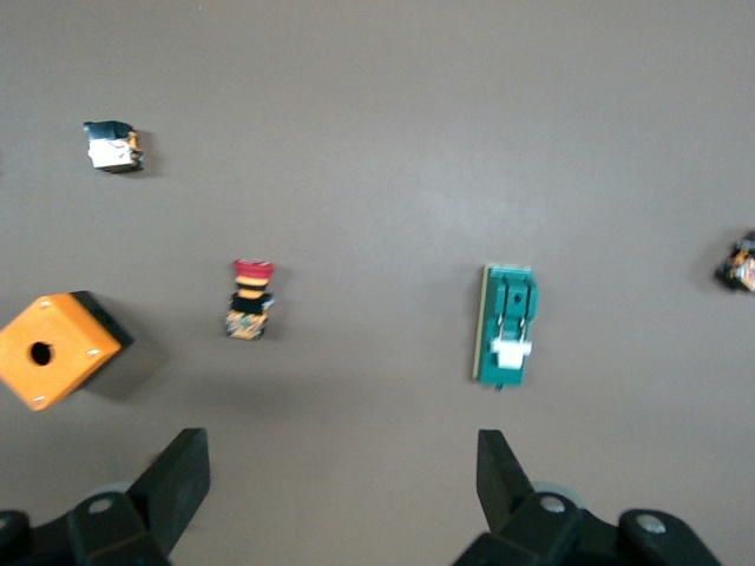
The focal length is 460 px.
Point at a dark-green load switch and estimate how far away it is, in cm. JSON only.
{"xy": [510, 288], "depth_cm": 43.1}
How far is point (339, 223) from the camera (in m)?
0.461
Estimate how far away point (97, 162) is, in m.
0.415
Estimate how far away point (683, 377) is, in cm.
49.7
